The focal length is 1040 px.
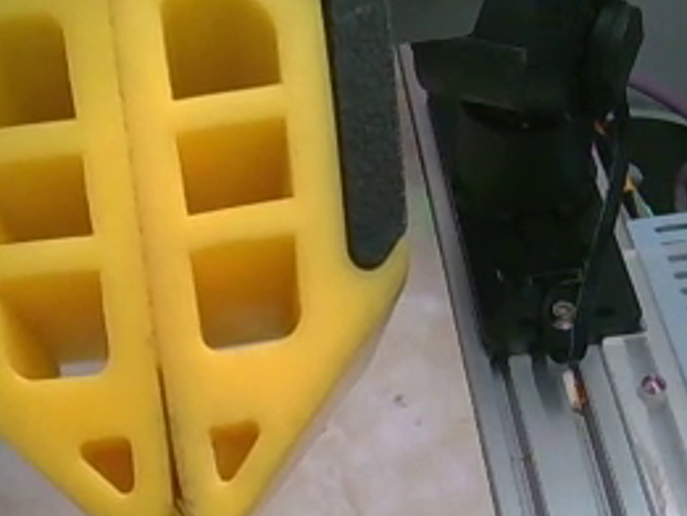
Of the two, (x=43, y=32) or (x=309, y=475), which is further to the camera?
(x=309, y=475)

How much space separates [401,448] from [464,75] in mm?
159

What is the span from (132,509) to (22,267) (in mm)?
26

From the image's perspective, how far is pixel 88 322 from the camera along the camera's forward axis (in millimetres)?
110

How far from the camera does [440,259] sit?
0.530m

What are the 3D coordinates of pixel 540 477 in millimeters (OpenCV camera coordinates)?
(82, 93, 440)

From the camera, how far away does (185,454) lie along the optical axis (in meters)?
0.101

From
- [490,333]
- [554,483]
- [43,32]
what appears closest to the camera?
[43,32]

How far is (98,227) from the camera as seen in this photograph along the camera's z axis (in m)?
0.100

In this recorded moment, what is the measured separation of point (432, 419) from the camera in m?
0.464

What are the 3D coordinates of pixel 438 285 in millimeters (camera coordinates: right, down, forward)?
(45, 15, 519)

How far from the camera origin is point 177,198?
100 mm

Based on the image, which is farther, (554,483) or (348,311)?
(554,483)

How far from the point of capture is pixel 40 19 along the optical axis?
0.098m

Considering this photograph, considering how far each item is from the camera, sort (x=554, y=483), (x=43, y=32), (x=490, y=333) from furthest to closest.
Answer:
1. (x=490, y=333)
2. (x=554, y=483)
3. (x=43, y=32)

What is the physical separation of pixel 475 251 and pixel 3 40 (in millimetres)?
430

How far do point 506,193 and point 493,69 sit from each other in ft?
0.246

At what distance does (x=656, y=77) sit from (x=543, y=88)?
7.42 inches

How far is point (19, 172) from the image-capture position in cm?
10.0

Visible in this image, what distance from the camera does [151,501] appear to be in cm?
10.1

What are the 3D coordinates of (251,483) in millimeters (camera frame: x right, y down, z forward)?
(-9, 23, 104)

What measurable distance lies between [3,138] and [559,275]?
42.3cm

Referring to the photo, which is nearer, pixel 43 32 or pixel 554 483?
pixel 43 32
